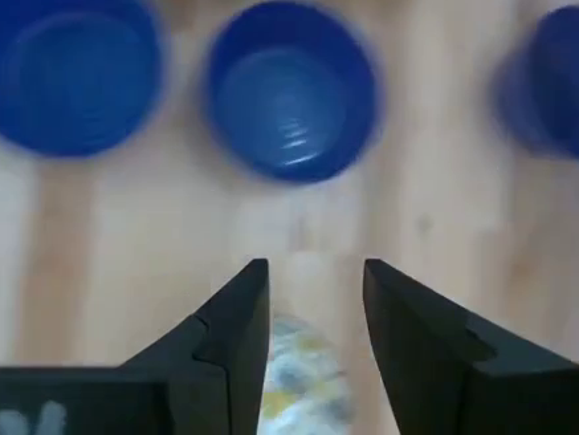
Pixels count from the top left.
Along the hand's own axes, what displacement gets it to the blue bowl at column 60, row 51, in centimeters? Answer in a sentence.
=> It's 15.0 cm to the left, 4.7 cm up and 19.6 cm forward.
